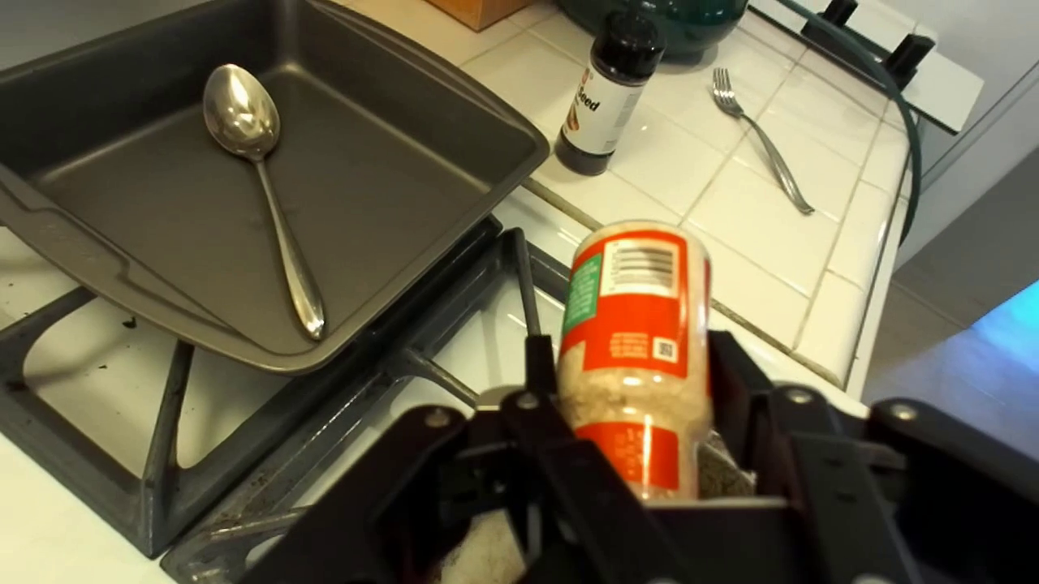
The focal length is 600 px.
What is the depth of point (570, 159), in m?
0.450
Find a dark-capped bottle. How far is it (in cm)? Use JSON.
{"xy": [605, 102], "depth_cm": 40.7}
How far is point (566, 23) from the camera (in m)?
0.596
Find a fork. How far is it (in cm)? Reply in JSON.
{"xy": [768, 147], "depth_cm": 53.8}
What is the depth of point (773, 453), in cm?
12.0
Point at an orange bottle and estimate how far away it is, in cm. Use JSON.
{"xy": [632, 324], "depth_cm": 14.6}
